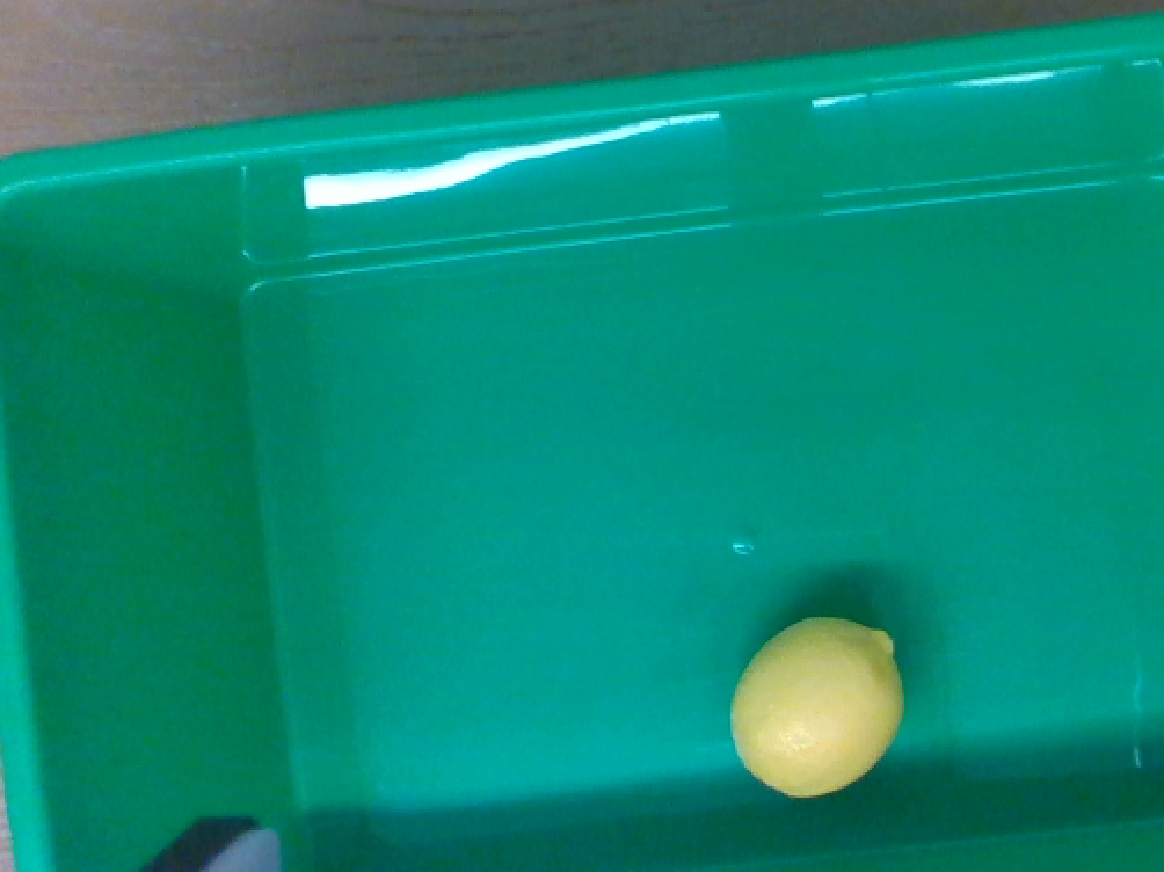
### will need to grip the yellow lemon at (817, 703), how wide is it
0.053 meters.

